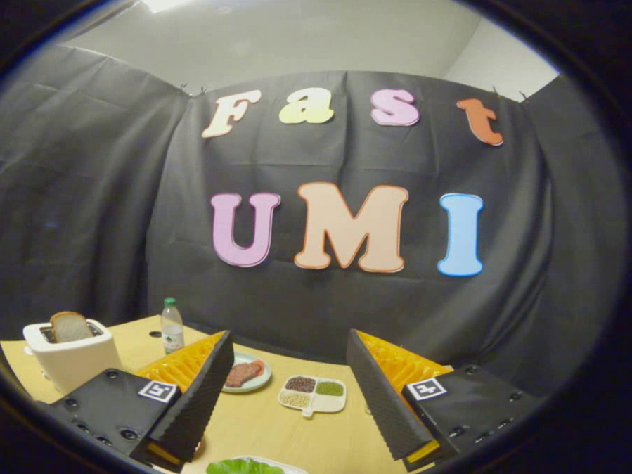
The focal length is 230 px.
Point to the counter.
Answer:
(263, 431)

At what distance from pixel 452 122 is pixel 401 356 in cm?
80.3

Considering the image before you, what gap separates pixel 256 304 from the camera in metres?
0.754

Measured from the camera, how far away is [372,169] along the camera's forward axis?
2.078ft

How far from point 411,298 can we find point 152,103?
1545mm

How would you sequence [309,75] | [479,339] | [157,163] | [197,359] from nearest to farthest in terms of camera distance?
[197,359]
[479,339]
[309,75]
[157,163]

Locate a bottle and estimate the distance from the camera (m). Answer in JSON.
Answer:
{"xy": [171, 325], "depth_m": 0.473}

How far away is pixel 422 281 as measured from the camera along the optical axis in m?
0.596

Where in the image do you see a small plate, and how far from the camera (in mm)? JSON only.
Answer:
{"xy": [247, 373], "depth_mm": 488}

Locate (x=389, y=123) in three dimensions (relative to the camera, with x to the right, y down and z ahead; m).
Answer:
(0.242, -0.413, 0.625)

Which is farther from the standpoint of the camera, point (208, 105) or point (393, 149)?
point (208, 105)

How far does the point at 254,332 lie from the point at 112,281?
2.209 feet

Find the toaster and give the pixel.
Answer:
(69, 360)

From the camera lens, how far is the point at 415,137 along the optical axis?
23.61 inches

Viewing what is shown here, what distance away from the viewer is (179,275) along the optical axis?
2.746 feet

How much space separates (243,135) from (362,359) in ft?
2.990

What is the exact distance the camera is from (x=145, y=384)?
51mm

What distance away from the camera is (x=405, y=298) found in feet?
2.002

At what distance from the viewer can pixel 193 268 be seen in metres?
0.825

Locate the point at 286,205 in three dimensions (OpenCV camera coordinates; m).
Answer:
(-0.091, -0.113, 0.711)

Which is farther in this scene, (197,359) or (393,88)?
(393,88)
